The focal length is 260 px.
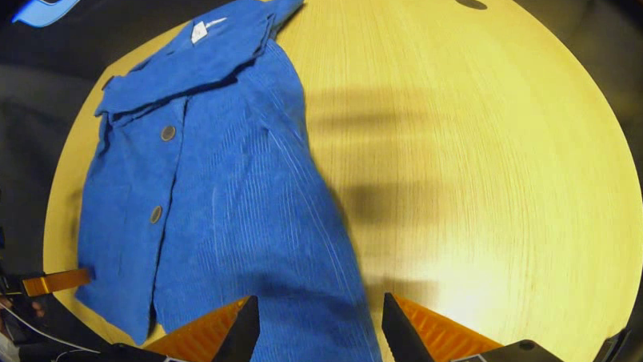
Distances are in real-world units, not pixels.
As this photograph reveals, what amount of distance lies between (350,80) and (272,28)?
163 millimetres

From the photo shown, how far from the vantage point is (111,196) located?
25.9cm

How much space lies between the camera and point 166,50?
396 mm

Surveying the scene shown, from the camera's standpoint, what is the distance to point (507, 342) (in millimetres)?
120

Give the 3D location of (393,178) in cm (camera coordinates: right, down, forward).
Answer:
(5.6, -0.3, 19.4)

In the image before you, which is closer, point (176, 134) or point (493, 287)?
point (493, 287)

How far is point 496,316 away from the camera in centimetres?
13.3

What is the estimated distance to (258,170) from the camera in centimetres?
21.7

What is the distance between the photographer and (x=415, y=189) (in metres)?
0.186

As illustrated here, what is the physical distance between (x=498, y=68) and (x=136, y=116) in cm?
47.7

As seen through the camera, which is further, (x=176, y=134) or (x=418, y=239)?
(x=176, y=134)

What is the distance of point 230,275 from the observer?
0.190 meters

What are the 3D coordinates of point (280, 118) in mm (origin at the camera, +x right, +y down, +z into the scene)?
(-37, -66, 229)

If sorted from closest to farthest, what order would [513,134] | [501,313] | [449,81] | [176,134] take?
[501,313]
[513,134]
[449,81]
[176,134]

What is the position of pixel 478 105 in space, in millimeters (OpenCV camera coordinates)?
(146, -84, 198)

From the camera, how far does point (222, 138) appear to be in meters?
0.243

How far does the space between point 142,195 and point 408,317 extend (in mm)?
292

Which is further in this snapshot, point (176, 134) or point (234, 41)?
point (234, 41)

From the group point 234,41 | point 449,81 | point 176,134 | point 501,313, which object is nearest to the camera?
point 501,313

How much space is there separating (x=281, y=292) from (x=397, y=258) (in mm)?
92

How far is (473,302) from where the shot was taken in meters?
0.143

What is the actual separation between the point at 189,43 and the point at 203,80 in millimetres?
220

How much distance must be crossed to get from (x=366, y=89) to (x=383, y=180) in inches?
4.24
